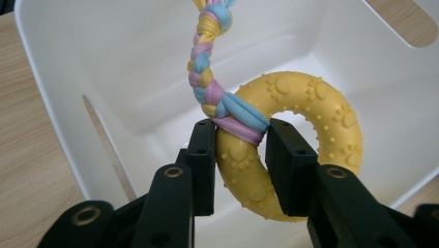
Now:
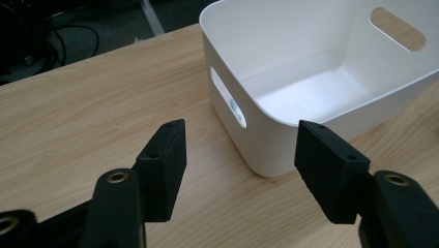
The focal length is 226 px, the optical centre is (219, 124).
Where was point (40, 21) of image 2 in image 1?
out of view
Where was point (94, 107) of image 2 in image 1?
out of view
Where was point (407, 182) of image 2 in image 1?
on the gripper
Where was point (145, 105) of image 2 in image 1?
[20, 131]
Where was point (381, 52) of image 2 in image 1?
[369, 41]
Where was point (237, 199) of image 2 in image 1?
out of view
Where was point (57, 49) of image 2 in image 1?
out of view
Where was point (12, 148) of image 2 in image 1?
out of view
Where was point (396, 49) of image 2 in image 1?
[390, 40]
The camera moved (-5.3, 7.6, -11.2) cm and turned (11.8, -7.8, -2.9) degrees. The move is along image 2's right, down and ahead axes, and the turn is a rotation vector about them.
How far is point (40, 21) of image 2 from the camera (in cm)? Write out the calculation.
Same point in image 1: out of view, so can't triangulate
Depth ~ 135.9 cm
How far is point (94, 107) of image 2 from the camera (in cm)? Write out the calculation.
Same point in image 1: out of view, so can't triangulate
Depth ~ 35.6 cm
